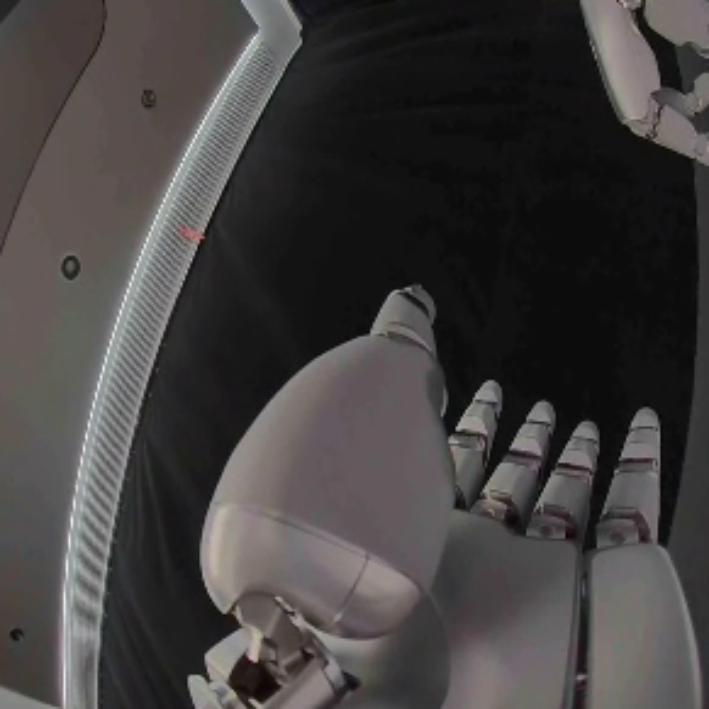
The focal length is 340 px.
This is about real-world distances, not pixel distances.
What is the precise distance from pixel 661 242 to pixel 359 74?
1.08 m

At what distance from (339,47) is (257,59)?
395mm

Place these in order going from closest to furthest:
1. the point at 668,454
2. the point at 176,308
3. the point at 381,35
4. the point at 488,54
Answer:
the point at 668,454, the point at 488,54, the point at 381,35, the point at 176,308

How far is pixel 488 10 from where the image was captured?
83.4 cm

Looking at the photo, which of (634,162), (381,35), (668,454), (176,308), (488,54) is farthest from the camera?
(176,308)

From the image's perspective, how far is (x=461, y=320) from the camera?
0.68 m

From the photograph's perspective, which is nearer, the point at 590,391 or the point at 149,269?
the point at 590,391

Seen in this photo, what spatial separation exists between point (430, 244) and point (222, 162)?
105.5 cm

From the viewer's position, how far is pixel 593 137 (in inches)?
22.97

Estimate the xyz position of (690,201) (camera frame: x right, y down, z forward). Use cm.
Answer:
(69.7, -24.5, 43.5)

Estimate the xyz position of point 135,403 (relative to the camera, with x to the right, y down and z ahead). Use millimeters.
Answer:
(-946, 183, 1292)

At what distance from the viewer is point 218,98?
122.5cm

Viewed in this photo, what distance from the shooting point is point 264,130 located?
1306mm

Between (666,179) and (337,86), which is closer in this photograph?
(666,179)

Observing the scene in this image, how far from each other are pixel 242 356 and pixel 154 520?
643mm

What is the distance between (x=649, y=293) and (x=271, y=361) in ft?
3.04

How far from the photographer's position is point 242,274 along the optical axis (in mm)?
1111

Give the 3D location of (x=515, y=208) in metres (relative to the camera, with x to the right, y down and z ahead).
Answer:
(0.357, -0.261, 0.661)

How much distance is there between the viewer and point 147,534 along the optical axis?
111.2cm

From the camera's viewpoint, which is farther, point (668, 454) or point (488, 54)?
point (488, 54)

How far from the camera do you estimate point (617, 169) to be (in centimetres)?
54.2

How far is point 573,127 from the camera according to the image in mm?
615

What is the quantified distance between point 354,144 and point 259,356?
23.63 inches
